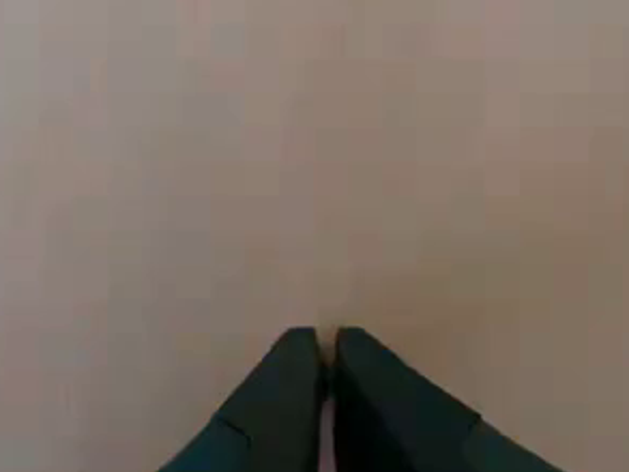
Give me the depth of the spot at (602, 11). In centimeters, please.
12.7 centimeters

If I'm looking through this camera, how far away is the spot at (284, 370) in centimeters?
9.0 centimeters

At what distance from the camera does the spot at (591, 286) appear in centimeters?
12.1 centimeters

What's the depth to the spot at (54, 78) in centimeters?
10.5 centimeters

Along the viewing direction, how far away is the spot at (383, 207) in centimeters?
11.4 centimeters

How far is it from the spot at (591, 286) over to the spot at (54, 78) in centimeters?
9.4 centimeters

